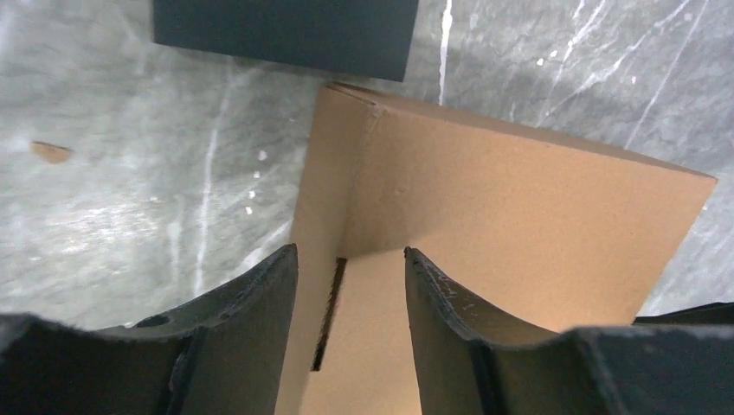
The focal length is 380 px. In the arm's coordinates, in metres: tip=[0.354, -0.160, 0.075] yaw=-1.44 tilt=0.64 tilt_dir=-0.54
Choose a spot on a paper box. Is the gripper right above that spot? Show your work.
Paper box: at (549, 215)
Where the gripper would land: (350, 253)
Offset right in the picture ≈ 0.104 m
Offset up in the picture ≈ 0.000 m
Picture right, in the arm's axes = (cos(yaw), sin(yaw)) = (cos(-1.44), sin(-1.44)) = (0.130, -0.991)
Picture up, in the arm's axes = (-sin(yaw), cos(yaw)) = (0.991, 0.130)
Move = offset right × picture right + offset up × picture up = 0.104 × (0.130, -0.991) + 0.000 × (0.991, 0.130) = (0.014, -0.103) m
Target = tip + move = (0.354, -0.160) + (0.014, -0.103) = (0.368, -0.263) m
Distance to move = √(0.014² + (-0.103)²) = 0.104 m
Lined up (within 0.02 m)? 0.104 ≥ 0.02, so no
